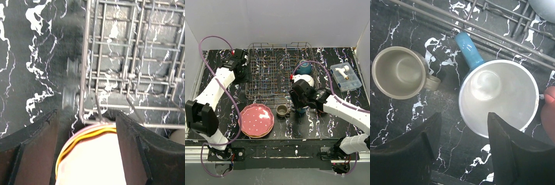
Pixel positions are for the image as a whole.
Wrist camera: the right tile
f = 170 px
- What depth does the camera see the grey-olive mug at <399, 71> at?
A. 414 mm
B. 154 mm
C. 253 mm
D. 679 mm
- C
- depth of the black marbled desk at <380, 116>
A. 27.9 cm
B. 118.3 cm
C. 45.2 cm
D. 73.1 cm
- A
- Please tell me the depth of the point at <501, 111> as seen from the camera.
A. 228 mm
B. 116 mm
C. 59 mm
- A
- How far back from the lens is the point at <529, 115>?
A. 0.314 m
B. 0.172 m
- B
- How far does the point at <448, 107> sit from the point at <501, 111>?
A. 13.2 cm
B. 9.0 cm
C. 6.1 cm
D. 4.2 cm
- B
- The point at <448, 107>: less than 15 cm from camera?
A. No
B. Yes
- A
